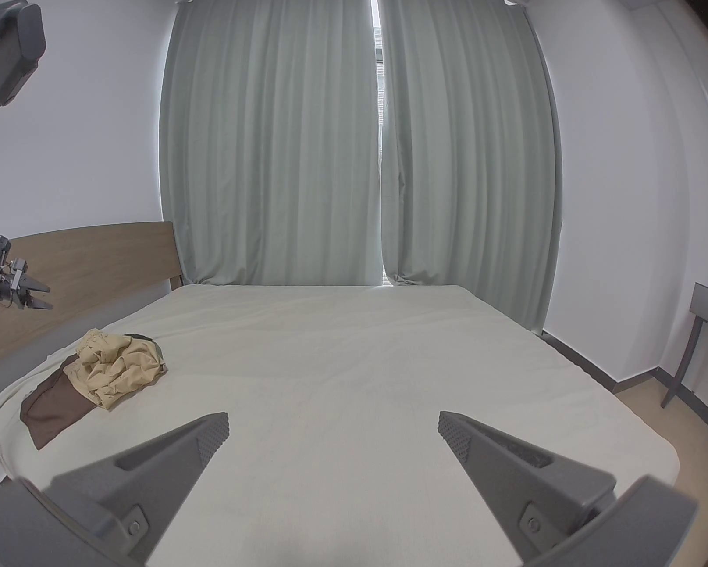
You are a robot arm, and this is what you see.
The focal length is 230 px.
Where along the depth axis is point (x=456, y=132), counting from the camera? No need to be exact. About 124 centimetres
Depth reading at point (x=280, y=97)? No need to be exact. About 114 centimetres
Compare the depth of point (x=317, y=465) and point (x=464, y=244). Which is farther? Point (x=464, y=244)
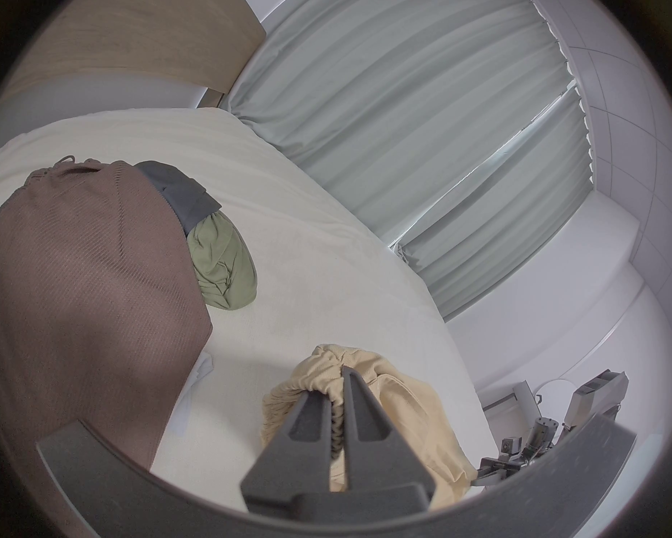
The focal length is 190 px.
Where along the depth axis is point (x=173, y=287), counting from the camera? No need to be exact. About 14 centimetres
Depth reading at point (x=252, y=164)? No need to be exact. About 54 centimetres
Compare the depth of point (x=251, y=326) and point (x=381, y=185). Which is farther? Point (x=381, y=185)
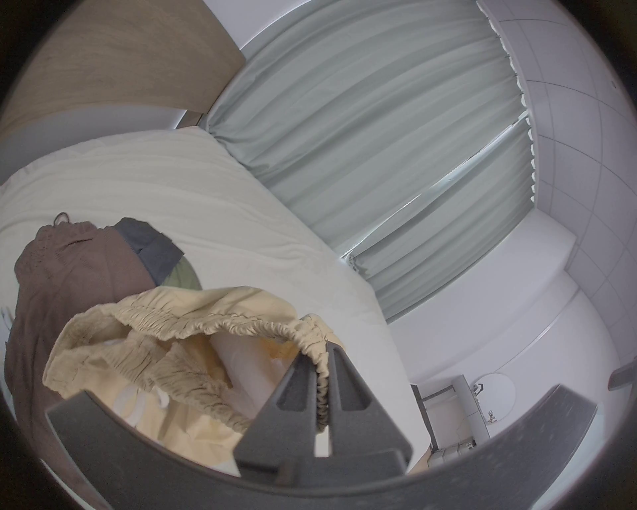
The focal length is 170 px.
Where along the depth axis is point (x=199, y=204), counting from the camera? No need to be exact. About 46 centimetres
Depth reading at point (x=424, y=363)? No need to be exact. About 160 centimetres
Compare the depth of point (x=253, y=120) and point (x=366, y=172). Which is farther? Point (x=366, y=172)
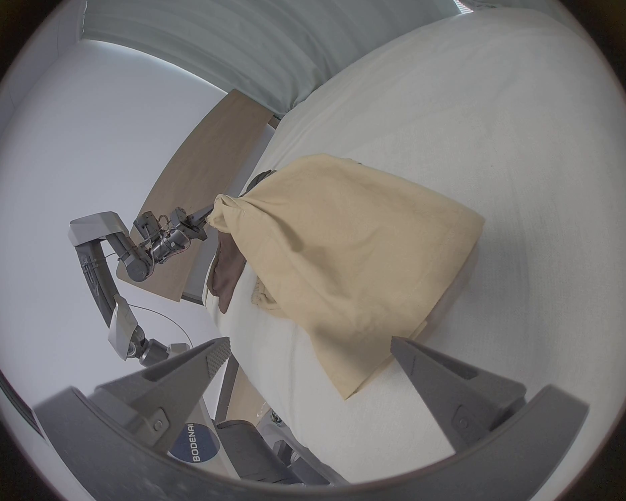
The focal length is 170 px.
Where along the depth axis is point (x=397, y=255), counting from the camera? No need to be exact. About 14 centimetres
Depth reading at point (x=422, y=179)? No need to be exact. About 18 centimetres
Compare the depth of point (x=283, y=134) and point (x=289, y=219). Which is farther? Point (x=283, y=134)
